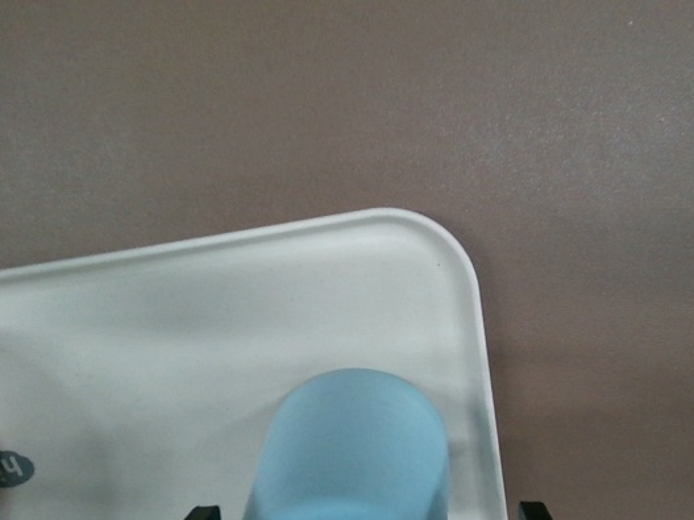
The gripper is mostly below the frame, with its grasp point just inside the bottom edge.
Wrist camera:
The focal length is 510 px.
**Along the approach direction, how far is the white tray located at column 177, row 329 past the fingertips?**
about 1.4 inches

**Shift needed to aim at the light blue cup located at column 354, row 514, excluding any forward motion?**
left 0.1 inches / up 0.8 inches

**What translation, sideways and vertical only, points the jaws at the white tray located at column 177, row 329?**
left 3.0 inches / up 2.2 inches

